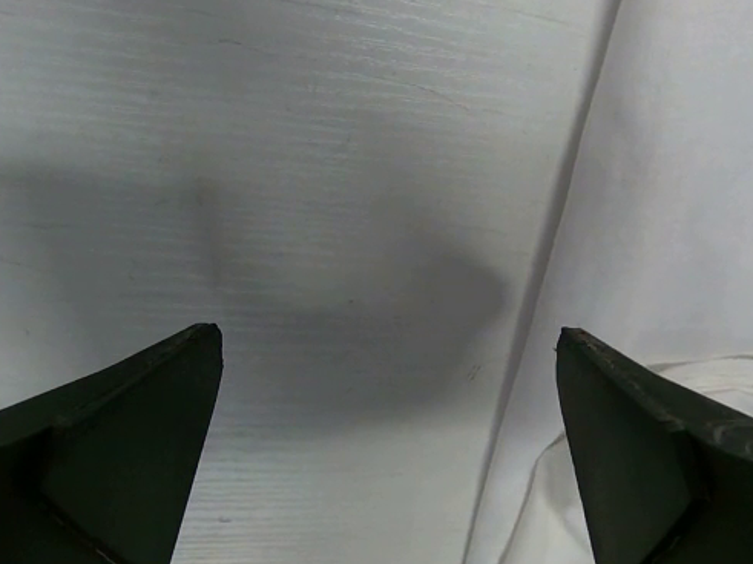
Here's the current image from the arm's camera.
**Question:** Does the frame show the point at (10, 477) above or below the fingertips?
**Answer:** Below

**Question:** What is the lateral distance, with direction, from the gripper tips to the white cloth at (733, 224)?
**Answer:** 98 mm to the right

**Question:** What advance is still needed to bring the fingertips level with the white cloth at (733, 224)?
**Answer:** About 37 mm

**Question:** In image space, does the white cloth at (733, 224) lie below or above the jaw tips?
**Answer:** Above

